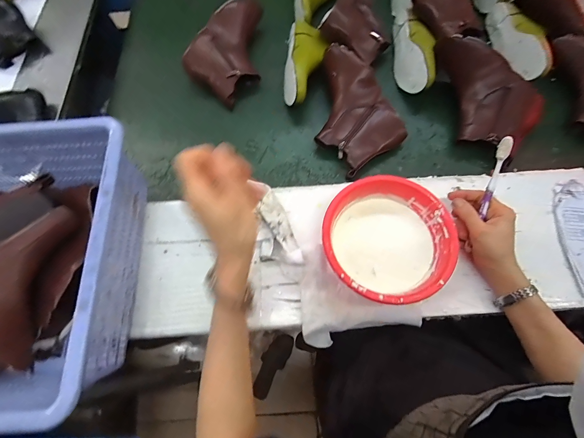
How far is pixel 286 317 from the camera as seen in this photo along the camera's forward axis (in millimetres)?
451

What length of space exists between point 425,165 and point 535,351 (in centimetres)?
34.9

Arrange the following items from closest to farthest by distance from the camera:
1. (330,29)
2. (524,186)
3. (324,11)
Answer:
1. (524,186)
2. (330,29)
3. (324,11)

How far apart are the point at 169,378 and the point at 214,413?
781mm

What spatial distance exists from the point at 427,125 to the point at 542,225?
0.908 feet

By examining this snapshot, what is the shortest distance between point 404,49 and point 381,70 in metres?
0.075

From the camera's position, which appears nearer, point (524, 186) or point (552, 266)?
point (552, 266)

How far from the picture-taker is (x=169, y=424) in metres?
1.068

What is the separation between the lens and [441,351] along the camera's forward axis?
0.460m

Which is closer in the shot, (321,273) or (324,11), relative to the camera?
(321,273)

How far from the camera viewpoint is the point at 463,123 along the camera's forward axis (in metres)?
0.558

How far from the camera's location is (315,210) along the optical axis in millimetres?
513

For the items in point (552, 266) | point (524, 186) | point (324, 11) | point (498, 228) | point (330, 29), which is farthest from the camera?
point (324, 11)

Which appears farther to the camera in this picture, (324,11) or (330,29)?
(324,11)

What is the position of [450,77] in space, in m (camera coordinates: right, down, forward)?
(0.352, -0.314, 0.621)

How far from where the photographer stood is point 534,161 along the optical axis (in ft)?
1.841

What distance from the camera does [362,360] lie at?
46.9 centimetres

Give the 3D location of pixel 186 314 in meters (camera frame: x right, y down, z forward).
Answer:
(-0.172, 0.155, 0.458)

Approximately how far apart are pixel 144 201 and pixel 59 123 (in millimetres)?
162

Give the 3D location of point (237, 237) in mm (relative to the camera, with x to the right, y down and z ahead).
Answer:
(-58, 20, 302)

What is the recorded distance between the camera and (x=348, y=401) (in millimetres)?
445

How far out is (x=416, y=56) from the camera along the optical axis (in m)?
0.582

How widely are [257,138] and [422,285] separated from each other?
437 mm
